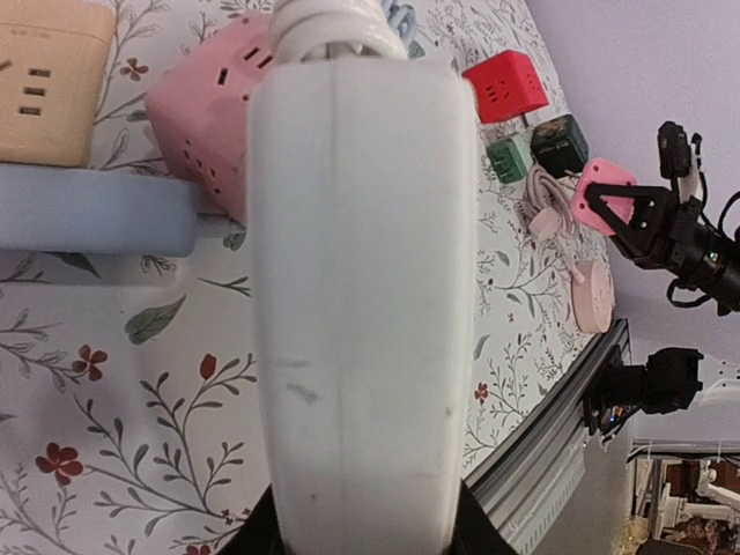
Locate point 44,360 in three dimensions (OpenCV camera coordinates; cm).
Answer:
(-12.9, 3.5, 11.9)

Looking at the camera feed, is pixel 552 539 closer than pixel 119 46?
No

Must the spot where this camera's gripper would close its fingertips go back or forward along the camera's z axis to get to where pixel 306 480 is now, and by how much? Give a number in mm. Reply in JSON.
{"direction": "back", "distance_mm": 40}

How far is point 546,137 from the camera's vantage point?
0.423 meters

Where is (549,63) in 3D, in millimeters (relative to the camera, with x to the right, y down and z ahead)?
(332, -378, 593)

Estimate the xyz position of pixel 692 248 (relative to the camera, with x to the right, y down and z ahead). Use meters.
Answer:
(0.287, -0.021, 0.265)

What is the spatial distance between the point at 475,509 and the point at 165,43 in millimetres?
236

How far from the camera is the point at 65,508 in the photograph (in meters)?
0.111

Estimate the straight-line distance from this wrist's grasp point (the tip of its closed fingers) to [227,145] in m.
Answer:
0.105

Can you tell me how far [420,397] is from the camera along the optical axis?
50 millimetres

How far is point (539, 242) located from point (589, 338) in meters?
0.192

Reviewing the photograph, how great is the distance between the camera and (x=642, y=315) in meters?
0.647

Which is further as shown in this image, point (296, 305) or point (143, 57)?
point (143, 57)

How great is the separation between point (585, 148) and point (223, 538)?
52.4cm

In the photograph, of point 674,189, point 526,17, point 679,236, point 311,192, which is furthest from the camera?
point 526,17

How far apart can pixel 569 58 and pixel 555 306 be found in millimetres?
538

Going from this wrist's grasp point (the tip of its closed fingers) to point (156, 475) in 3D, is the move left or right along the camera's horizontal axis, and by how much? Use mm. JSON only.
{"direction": "left", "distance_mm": 93}

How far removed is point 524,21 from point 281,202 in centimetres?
72.6

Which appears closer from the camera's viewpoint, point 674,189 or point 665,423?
point 674,189

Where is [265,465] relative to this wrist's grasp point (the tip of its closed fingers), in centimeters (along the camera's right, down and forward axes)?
(-5.0, 4.4, 8.3)

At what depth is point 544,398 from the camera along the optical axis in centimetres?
37.5

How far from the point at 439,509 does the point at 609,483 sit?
2.363 ft

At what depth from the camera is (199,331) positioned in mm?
167

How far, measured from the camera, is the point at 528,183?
0.408 meters

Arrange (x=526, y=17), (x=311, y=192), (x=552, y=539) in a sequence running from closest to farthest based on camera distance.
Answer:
(x=311, y=192) → (x=552, y=539) → (x=526, y=17)

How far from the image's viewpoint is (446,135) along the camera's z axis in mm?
45

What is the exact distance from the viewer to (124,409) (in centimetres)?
13.8
